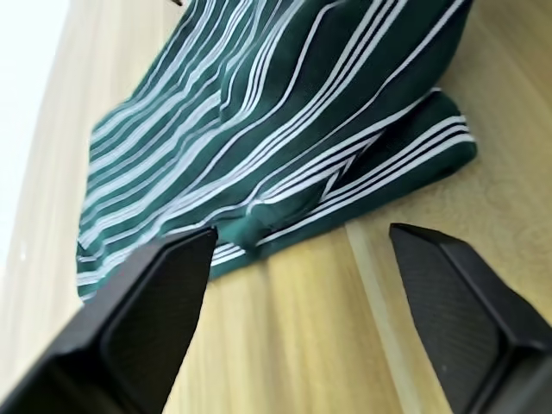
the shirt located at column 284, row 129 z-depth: 13 cm.
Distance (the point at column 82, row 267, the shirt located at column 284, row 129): 24 cm.
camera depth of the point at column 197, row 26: 23 cm.
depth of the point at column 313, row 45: 12 cm.
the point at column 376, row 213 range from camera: 12 cm.
